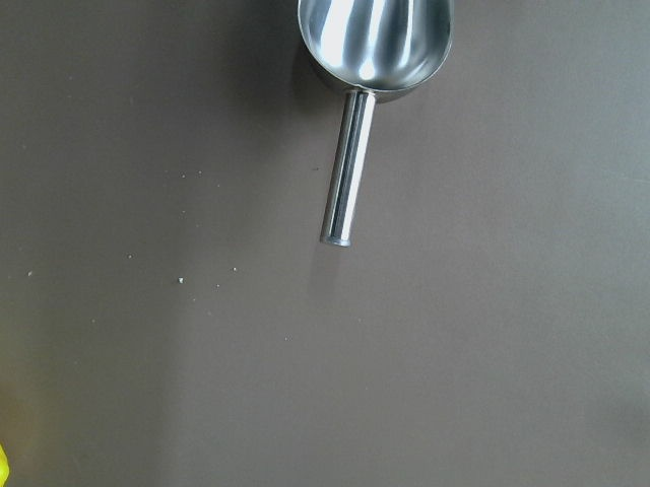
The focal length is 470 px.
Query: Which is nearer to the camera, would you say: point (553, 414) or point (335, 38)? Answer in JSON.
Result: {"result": "point (335, 38)"}
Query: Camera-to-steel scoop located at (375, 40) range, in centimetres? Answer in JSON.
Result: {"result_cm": 30.4}
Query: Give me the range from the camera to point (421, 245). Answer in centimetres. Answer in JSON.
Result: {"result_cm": 34.1}
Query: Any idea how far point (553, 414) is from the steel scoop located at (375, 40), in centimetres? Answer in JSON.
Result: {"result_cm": 30.7}
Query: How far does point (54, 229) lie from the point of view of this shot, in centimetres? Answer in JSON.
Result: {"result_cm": 31.0}
